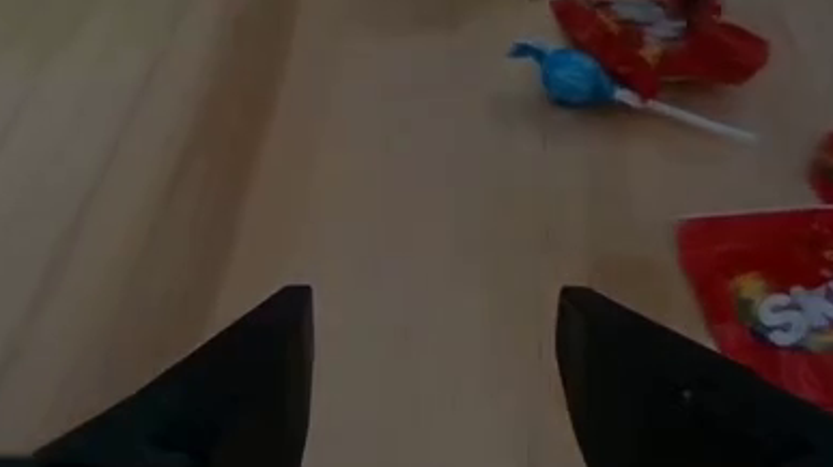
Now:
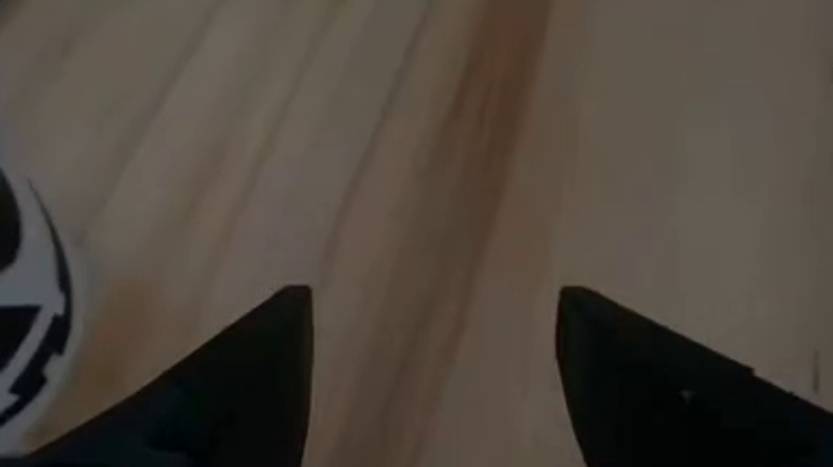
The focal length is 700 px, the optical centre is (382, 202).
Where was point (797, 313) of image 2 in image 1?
[509, 376]
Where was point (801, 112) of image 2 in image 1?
[514, 175]
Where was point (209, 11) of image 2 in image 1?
out of view
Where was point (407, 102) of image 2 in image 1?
[124, 167]
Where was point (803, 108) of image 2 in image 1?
[516, 171]
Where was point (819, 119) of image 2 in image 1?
[529, 181]
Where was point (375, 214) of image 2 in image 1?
[76, 295]
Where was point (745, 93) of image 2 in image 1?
[465, 157]
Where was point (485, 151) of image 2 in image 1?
[206, 220]
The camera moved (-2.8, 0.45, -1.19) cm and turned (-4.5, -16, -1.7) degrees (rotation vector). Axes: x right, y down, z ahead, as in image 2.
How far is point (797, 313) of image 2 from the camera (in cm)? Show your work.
In image 1: (509, 376)
Lens distortion: small
With the camera's turn undone = (509, 376) rotated by (4.5, 16, 1.7) degrees = (718, 339)
Disparity in x = 718 - 797 = -79 px
Pixels from centre = 718 - 382 = 336 px
Depth = (focal length × move right - pixels from centre × move ahead) / disparity = (700 × (-2.8) - 336 × (-1.19)) / (-79) = (-1960 - (-399.84)) / (-79) = -1560.16 / (-79) = 19.7 cm
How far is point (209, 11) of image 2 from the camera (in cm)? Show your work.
In image 1: out of view, so can't triangulate
Depth by eye ≈ 31.3 cm
